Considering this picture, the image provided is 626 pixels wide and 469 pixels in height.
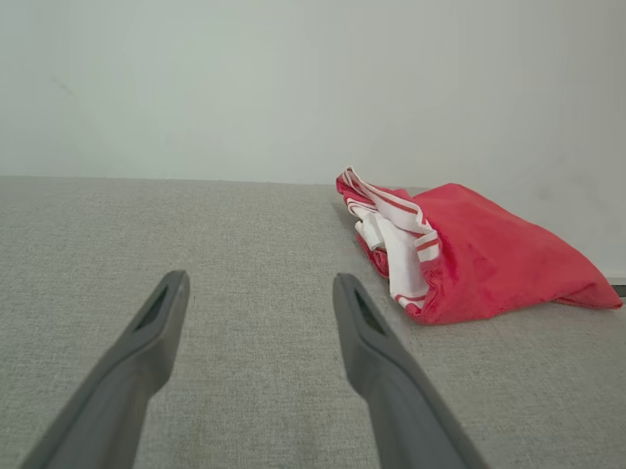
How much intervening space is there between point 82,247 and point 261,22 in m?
0.433

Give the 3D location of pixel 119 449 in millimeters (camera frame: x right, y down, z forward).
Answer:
(-34, 39, 62)

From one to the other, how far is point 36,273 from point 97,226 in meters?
0.071

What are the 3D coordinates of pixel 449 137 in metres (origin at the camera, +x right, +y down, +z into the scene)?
(0.237, -0.170, 0.680)

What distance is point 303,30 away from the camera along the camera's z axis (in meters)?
0.555

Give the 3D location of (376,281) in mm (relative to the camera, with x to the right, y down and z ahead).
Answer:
(48, 36, 292)

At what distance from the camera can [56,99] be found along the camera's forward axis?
21.16 inches

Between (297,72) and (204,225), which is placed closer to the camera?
(204,225)

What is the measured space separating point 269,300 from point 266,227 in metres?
0.099

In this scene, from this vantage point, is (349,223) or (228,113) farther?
(228,113)

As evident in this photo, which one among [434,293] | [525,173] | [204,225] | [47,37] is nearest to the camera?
[434,293]

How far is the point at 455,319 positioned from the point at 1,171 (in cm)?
73.0

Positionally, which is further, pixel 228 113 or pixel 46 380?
pixel 228 113

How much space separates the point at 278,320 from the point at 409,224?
0.416 ft

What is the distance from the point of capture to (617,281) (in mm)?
930

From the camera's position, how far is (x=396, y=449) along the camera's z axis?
7.1 cm

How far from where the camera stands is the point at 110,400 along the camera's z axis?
64mm

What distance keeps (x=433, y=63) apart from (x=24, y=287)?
0.625m

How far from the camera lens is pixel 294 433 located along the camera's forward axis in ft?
0.603

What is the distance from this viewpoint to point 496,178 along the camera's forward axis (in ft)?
2.421

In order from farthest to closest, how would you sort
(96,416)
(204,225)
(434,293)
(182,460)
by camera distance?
(204,225), (434,293), (182,460), (96,416)

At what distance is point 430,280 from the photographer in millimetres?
251

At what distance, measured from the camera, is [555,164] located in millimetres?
738
